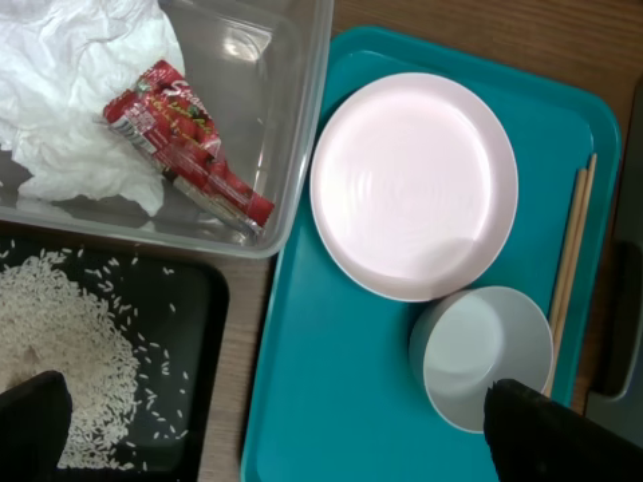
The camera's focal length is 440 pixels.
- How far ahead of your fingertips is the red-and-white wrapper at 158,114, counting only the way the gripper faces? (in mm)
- It's 230 millimetres.
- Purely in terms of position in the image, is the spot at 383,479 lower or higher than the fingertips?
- The spot at 383,479 is lower in the image.
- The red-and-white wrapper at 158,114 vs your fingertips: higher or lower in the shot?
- In the shot, the red-and-white wrapper at 158,114 appears higher than the fingertips.
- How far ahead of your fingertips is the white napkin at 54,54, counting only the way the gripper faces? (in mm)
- It's 242 millimetres.
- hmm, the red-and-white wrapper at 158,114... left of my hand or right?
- Hmm, left.
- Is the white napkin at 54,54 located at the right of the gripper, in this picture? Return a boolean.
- false
